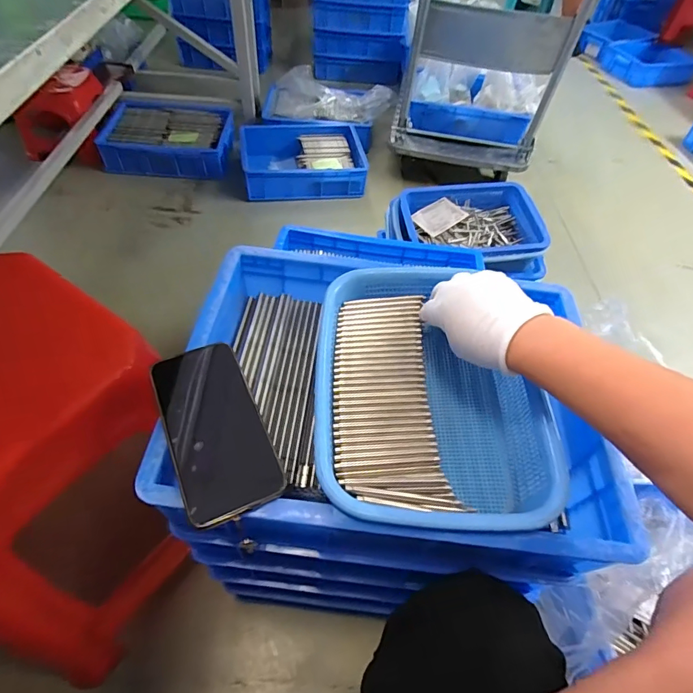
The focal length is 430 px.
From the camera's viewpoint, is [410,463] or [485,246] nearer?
[410,463]

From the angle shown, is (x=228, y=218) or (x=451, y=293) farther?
(x=228, y=218)

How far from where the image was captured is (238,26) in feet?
4.499

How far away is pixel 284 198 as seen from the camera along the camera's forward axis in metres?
1.410

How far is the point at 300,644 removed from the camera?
0.694 m

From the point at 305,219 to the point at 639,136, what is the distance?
1.493 meters

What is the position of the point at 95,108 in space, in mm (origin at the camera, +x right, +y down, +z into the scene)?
(-830, -787, 1436)

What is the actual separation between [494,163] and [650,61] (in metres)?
1.498

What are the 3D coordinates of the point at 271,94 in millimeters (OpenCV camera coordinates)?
(-285, -957, 1650)

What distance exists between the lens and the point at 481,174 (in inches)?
62.76

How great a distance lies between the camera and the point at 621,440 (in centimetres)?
30.8

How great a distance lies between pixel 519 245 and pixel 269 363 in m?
0.708

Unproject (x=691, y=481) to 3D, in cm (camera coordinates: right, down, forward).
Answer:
(21.7, 8.5, 27.4)

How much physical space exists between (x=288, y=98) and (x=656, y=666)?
1.802 m

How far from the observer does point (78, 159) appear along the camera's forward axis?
139.5 cm

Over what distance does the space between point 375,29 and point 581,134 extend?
964mm

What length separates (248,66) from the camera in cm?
146.6

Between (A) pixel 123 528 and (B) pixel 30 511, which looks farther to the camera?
(A) pixel 123 528

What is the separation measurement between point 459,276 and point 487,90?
4.012 ft

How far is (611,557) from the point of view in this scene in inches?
13.17

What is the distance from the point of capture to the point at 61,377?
0.469 meters

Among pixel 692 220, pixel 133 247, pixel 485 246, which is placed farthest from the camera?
pixel 692 220

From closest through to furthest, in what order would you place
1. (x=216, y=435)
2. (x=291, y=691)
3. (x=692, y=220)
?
(x=216, y=435) → (x=291, y=691) → (x=692, y=220)
